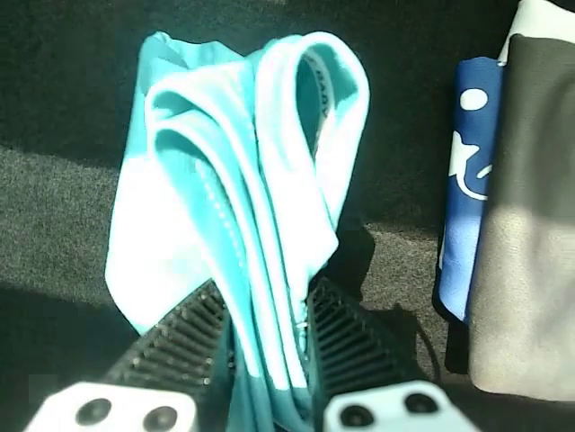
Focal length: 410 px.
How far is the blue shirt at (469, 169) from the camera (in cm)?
19.9
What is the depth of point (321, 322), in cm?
10.5
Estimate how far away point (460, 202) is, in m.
0.200
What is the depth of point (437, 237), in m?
0.237
